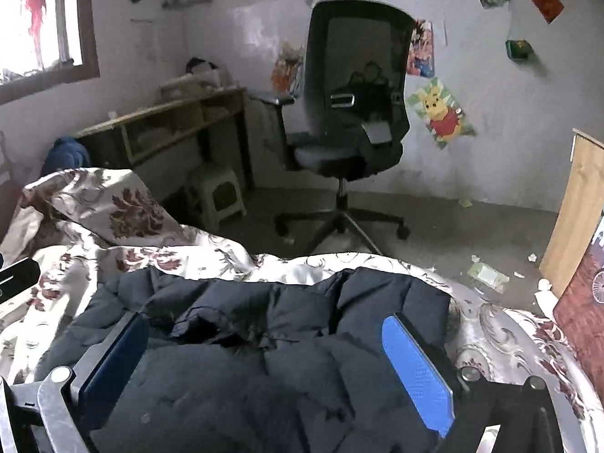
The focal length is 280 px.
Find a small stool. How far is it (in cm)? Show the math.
Position in the image: (212, 190)
Edge pixels: (189, 205), (239, 188)
Span in pixels = √((239 - 189)² + (205 - 188)²) = 53 px
True span ≈ 30.7 cm
Distance = focal length × true span / span in pixels = 280 × 30.7 / 53 = 162.2 cm
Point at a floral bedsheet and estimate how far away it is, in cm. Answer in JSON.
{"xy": [91, 224], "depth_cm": 54.4}
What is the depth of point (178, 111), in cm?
108.7
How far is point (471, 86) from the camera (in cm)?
117.0
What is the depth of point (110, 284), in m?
0.44
